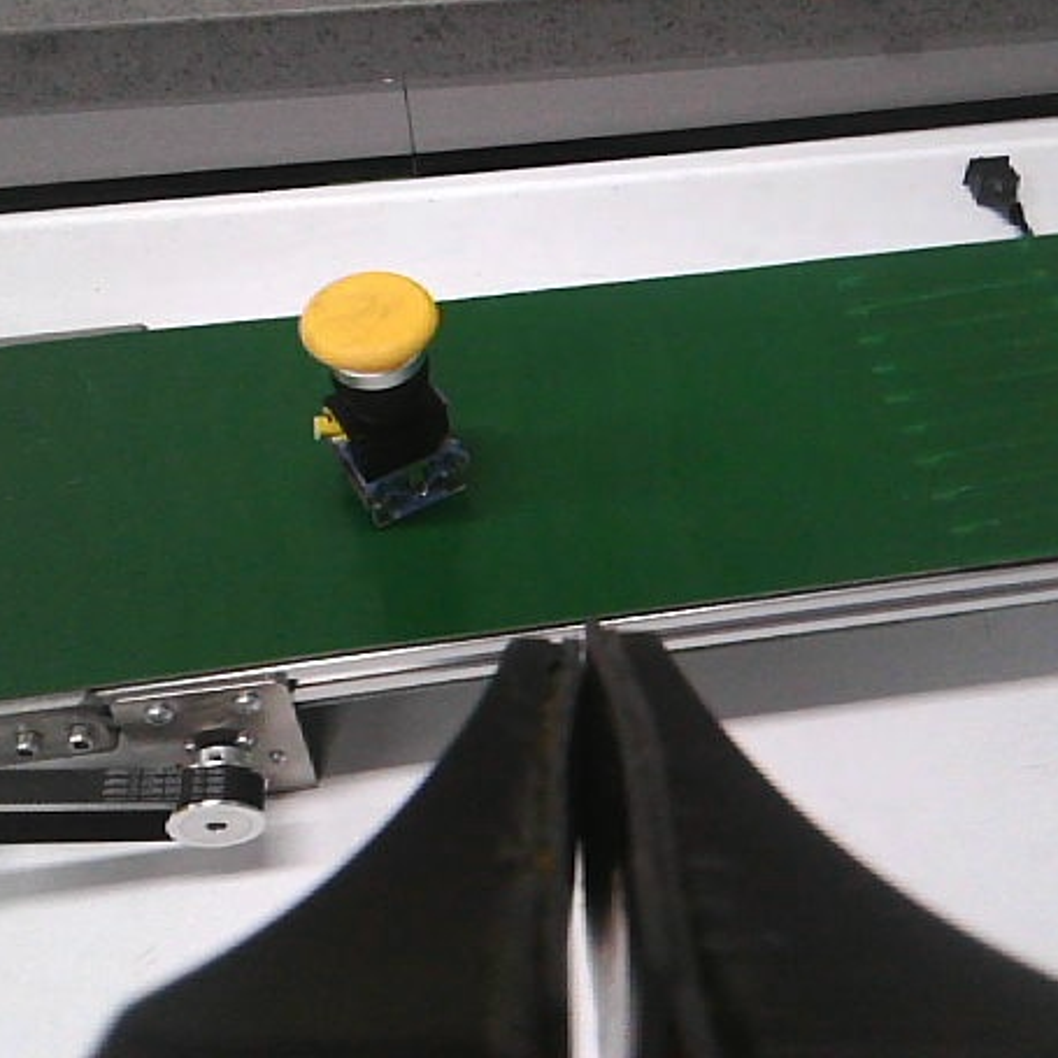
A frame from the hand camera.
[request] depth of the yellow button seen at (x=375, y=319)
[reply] 12.4 inches
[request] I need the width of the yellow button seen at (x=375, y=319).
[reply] 1.5 inches
